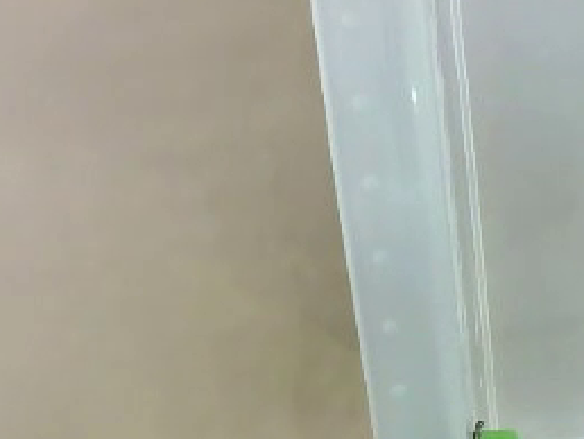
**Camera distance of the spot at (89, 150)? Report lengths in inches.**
8.0 inches

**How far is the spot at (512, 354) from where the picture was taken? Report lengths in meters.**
0.204 meters

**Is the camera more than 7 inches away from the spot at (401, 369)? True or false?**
false

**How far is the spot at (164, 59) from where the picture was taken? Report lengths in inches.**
7.6 inches

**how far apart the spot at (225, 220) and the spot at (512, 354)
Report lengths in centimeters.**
8.1 centimeters

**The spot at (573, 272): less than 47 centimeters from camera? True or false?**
true

